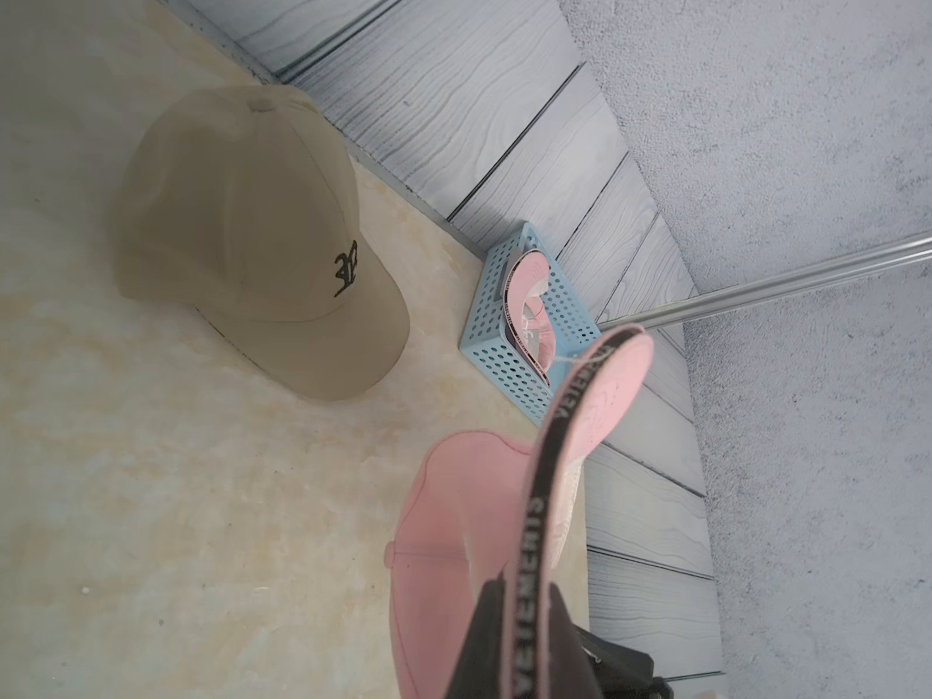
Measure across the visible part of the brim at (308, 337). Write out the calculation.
Actual size ≈ 16.1 cm
Endpoints: (253, 362), (402, 295)
Size in pixels = √((402 - 253)² + (362 - 295)²) = 163 px
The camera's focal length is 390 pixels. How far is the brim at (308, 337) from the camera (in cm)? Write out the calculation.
Distance = focal length × actual size / size in pixels = 390 × 16.1 / 163 = 38.5 cm
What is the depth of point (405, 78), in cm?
37.8
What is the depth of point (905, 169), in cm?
50.0
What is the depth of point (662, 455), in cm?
75.0
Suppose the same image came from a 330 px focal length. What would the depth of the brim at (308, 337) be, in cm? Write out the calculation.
Distance = focal length × actual size / size in pixels = 330 × 16.1 / 163 = 32.6 cm
